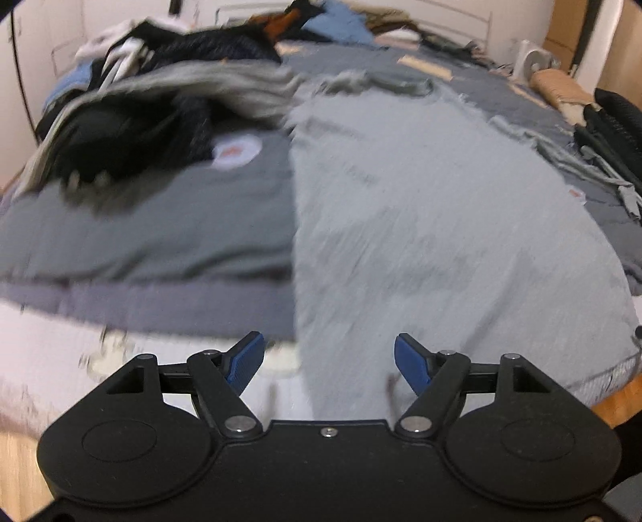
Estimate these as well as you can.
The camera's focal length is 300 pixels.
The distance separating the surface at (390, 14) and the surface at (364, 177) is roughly 159.1 centimeters.
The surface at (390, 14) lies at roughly 120.1 centimeters from the camera.
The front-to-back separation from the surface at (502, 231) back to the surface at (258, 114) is 6.8 centimeters.
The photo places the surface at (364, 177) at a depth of 30.6 centimeters.
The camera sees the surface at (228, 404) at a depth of 6.8 centimeters.
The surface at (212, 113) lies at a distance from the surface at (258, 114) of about 6.7 centimeters.
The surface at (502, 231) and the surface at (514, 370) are 24.6 centimeters apart.
